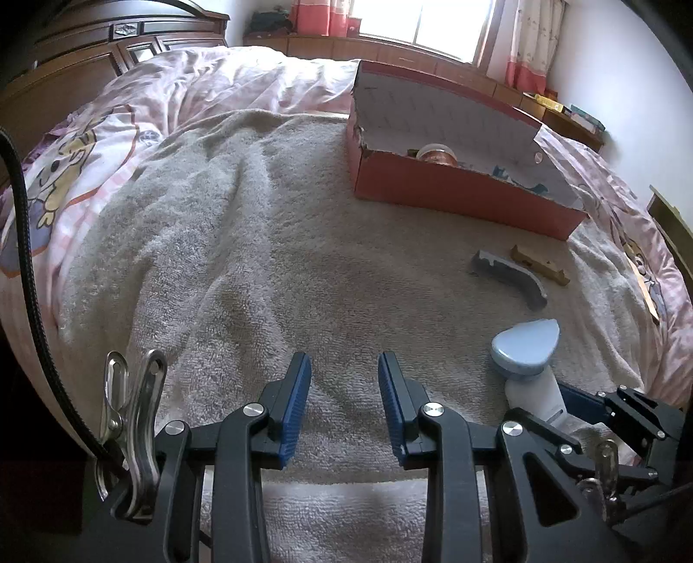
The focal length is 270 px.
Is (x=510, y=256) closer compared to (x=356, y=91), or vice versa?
(x=510, y=256)

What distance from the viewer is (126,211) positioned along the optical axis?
0.15m

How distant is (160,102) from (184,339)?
1.573 ft

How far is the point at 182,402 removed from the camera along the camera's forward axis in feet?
0.36

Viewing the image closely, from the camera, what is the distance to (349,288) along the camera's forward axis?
166 millimetres

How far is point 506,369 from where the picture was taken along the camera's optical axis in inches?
5.15

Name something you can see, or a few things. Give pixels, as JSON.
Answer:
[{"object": "pink bedsheet", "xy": [108, 152]}]

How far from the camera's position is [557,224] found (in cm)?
22.2

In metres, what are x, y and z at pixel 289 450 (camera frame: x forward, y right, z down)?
(0.070, -0.018, 0.049)

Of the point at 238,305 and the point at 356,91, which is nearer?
the point at 238,305

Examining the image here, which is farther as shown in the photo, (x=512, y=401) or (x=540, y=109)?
(x=540, y=109)

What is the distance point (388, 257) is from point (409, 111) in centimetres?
23.2

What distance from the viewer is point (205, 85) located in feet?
1.25

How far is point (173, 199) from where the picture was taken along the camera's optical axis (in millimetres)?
168

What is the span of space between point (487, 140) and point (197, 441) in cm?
43.6

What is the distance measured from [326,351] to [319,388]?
0.070ft

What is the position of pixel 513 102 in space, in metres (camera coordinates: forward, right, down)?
(1.677, 1.583, -1.793)

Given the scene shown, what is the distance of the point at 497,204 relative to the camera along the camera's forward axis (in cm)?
20.7
